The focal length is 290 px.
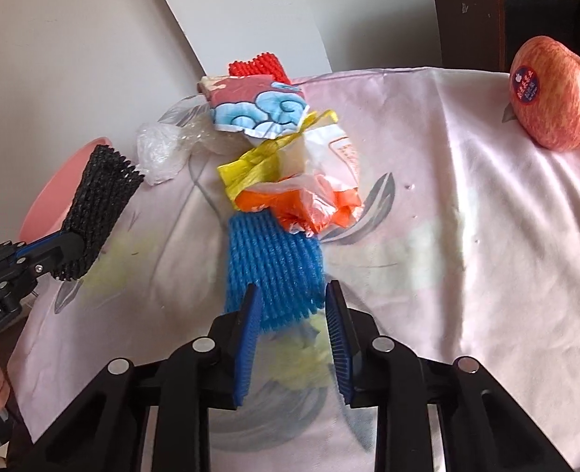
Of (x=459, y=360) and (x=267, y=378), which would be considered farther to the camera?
(x=267, y=378)

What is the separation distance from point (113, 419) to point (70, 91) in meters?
0.84

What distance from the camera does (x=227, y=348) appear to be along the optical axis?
81 millimetres

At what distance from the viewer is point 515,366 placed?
0.295 feet

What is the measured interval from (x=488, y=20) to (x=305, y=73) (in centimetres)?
43.5

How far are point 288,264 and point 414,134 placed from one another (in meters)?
0.13

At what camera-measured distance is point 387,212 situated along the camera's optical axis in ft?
0.54

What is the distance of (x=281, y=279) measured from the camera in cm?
14.3

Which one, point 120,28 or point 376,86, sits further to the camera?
point 120,28

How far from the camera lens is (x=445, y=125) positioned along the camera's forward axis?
17.1 centimetres

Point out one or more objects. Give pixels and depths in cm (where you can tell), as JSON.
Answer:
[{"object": "red net", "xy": [256, 65]}, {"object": "printed wrapper", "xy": [256, 105], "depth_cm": 18.3}, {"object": "sticker", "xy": [526, 85]}, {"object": "orange bag", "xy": [310, 207], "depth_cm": 13.9}, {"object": "blue foam net sleeve", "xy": [272, 268]}, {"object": "yellow bag", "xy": [253, 171], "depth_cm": 18.5}]

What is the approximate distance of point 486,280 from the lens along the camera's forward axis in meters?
0.12

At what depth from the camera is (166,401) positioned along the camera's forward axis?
57 mm

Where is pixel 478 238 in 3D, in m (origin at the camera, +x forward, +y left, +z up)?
(0.131, -0.101, -0.003)

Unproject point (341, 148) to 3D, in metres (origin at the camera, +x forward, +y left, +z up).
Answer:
(0.162, -0.030, 0.051)

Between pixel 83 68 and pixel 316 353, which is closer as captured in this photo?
pixel 316 353

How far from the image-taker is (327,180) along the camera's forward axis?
0.15 metres

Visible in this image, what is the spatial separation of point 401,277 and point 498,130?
136mm
